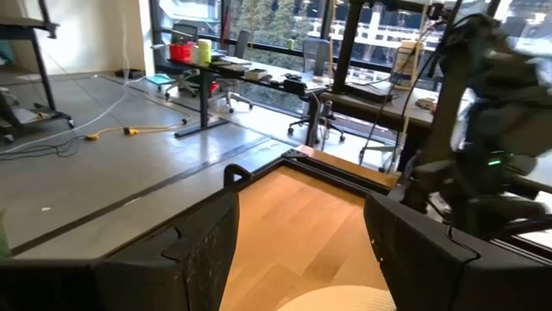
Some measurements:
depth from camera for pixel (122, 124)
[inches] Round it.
133 inches.

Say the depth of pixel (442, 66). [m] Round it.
0.60 meters, roughly.

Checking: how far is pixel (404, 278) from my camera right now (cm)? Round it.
8 centimeters or so.

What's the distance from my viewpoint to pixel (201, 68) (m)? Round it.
I'd estimate 2.64 meters.

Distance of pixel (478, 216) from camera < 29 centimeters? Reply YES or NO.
NO

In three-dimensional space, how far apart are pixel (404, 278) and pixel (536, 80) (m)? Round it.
My estimate is 0.43 meters.

